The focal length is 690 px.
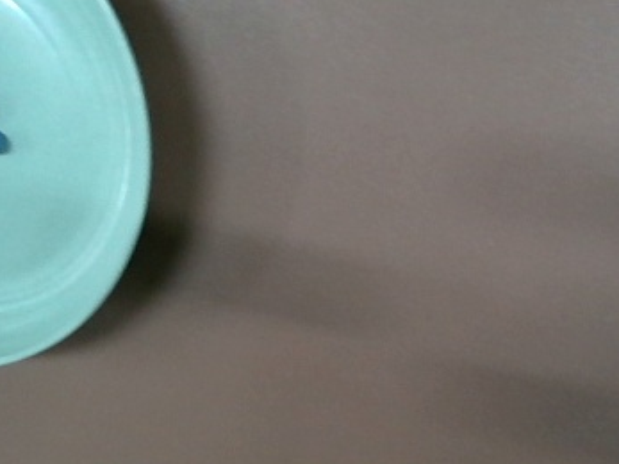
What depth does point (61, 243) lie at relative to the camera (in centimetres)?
29.9

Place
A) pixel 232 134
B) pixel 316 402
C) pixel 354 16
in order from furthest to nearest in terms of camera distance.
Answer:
pixel 316 402 → pixel 232 134 → pixel 354 16

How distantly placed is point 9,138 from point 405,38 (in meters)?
0.16

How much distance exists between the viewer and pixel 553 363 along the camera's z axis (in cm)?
27.6

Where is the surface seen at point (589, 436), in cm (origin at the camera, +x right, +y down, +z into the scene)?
(12.0, 8.7, 28.1)

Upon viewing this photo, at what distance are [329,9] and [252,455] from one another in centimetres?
19.6

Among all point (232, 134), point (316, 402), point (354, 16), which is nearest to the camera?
point (354, 16)

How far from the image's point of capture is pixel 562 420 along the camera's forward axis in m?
0.28

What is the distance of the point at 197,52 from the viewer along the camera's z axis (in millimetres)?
275

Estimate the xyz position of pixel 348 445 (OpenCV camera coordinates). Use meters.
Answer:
(0.018, 0.095, 0.305)

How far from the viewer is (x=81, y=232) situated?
0.965ft

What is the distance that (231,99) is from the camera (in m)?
0.28

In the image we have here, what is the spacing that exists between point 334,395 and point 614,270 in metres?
0.13

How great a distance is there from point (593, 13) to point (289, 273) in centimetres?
15.3

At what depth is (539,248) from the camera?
266 millimetres

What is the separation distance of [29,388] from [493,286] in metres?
0.22

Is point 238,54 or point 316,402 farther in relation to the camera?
point 316,402

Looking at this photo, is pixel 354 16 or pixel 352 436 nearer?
pixel 354 16

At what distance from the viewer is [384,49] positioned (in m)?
0.26

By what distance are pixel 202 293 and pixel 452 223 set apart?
0.360ft

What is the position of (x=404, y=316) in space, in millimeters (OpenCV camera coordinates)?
(40, 35, 285)

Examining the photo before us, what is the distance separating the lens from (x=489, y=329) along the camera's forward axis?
0.28m

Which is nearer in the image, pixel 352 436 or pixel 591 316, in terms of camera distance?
pixel 591 316
